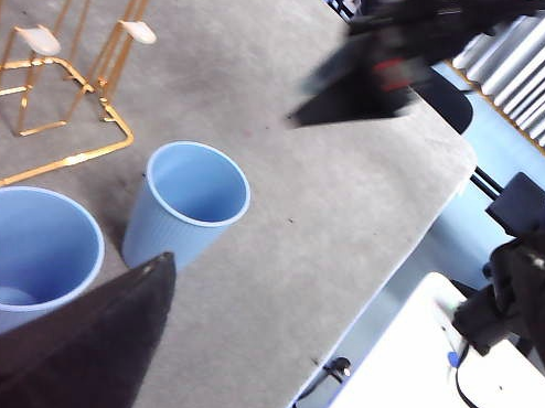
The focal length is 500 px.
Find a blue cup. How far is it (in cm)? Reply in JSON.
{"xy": [195, 192], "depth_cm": 44.2}
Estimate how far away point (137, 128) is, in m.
0.539
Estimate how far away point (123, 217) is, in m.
0.461
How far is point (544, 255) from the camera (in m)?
0.565
